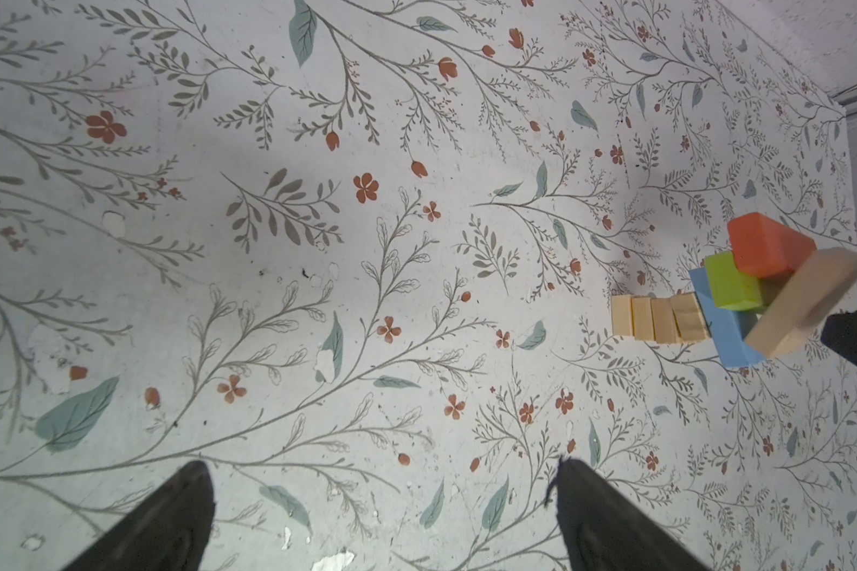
Q1. How far must the arm move sideways so the gripper is aligned with the light blue block located at x=733, y=346 (cm)?
A1. right by 21.1 centimetres

Q2. remaining gripper advance to the lime green block located at x=733, y=289 (cm)?
A2. 12.1 centimetres

Q3. lateral offset of the lime green block located at x=733, y=289 from the gripper fingers (cm)?
A3. right by 20.1 centimetres

